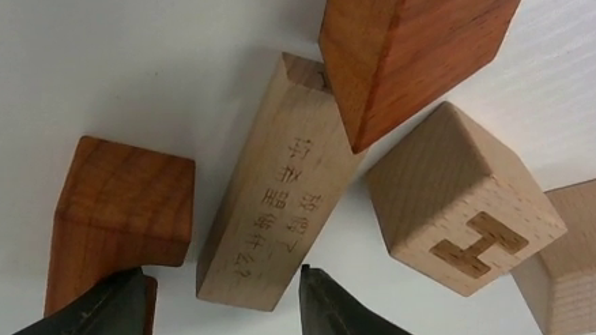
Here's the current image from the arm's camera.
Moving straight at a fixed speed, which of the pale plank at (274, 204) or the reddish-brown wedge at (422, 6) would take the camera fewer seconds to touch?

the reddish-brown wedge

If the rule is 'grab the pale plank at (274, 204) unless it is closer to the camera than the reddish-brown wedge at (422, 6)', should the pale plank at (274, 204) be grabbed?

yes

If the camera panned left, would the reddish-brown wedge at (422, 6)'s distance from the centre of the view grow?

yes

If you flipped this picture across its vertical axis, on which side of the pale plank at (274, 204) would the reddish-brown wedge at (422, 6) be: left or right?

left

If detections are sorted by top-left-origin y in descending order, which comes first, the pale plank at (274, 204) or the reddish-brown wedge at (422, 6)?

the pale plank

